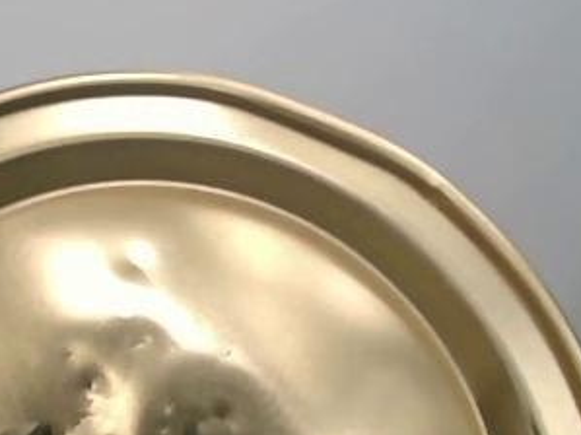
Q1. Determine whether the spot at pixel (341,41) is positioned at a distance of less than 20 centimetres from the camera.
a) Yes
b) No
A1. b)

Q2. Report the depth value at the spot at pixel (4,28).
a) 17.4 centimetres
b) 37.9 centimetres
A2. b)

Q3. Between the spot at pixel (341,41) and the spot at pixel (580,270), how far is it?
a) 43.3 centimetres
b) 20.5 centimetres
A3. b)

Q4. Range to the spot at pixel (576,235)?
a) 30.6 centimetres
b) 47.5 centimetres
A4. b)

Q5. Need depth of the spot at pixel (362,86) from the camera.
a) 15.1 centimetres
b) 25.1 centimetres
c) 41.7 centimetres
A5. c)

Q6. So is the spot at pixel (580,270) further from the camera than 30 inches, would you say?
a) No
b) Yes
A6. a)

